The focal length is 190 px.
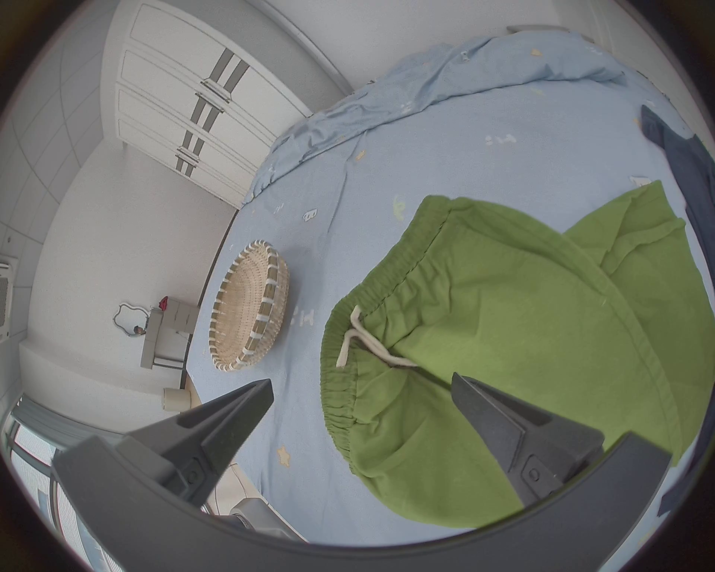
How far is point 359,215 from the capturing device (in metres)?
0.326

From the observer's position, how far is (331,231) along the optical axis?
0.356m

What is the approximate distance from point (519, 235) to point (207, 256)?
9.528 ft

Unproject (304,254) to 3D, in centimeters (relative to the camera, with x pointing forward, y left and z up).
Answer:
(38.2, 10.6, 6.4)

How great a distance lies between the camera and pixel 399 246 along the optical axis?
17.9cm

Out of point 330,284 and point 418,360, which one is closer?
point 418,360

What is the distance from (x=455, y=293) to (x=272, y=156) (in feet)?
3.290

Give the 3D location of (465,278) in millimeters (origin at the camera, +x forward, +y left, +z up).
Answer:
(176, -108, 8)

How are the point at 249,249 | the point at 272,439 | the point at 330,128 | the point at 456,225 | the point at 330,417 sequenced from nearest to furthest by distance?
the point at 330,417, the point at 456,225, the point at 272,439, the point at 249,249, the point at 330,128

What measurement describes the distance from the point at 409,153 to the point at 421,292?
0.926ft

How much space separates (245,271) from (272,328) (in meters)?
0.251

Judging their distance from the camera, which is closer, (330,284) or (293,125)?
(330,284)

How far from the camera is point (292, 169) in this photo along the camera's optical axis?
2.147ft

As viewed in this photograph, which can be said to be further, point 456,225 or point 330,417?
point 456,225

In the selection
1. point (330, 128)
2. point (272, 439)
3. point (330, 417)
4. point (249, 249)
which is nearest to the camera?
point (330, 417)

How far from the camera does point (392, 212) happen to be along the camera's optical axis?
0.931ft

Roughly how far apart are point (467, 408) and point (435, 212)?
16.7cm

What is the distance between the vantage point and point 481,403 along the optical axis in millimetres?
61

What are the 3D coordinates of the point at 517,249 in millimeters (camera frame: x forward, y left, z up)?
(145, -149, 35)

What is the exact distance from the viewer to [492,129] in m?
0.221

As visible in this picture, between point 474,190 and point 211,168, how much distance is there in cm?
206.3

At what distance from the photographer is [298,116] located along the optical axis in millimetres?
879

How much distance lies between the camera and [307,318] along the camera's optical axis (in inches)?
12.17
